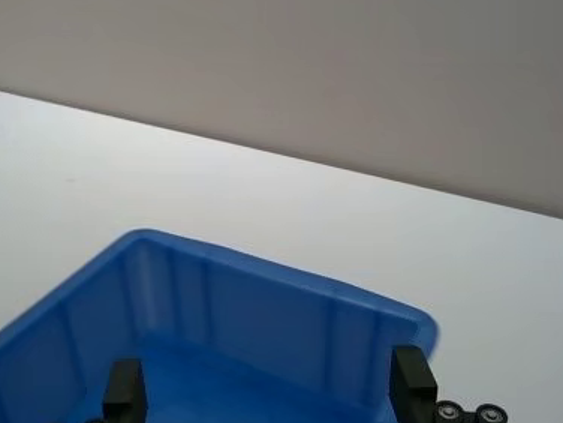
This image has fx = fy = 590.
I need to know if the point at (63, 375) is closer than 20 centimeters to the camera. no
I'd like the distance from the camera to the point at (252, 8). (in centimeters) Somewhere near 52.9 centimeters.
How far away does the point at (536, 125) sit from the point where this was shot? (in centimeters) Roughly 47.1 centimeters.
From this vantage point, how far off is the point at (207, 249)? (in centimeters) 32.1 centimeters or so.
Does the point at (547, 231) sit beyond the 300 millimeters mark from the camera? yes
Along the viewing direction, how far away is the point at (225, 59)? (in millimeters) 567 millimeters from the camera.
